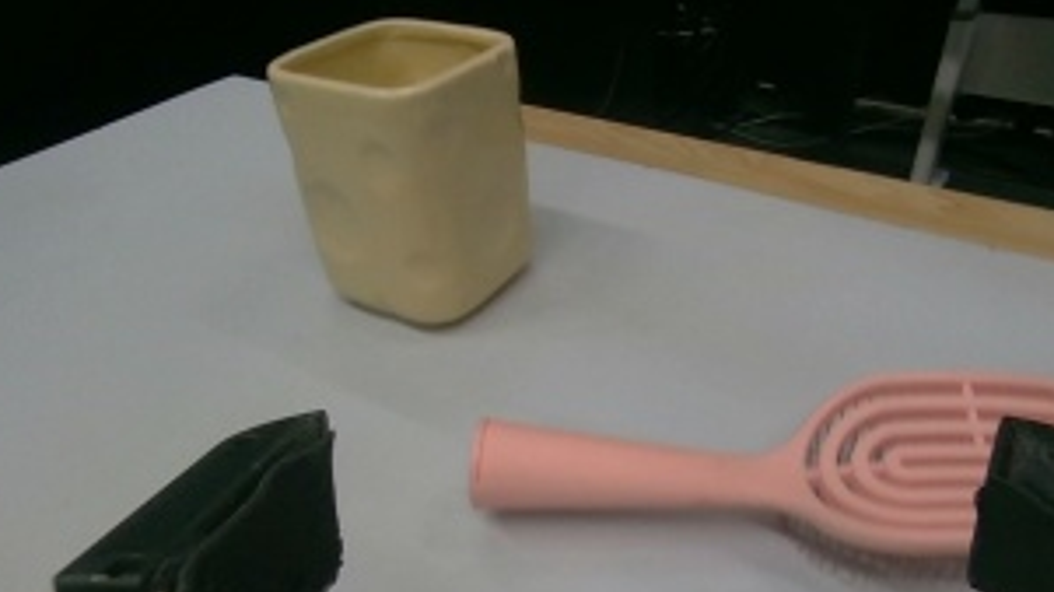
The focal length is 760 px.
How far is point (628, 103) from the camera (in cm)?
163.6
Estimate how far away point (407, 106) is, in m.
0.28
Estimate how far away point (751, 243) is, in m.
0.40
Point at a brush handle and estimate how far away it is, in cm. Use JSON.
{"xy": [544, 467], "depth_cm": 24.6}
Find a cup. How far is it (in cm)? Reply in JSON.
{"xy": [435, 85], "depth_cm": 28.4}
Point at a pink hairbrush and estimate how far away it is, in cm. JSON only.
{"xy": [873, 474], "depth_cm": 23.8}
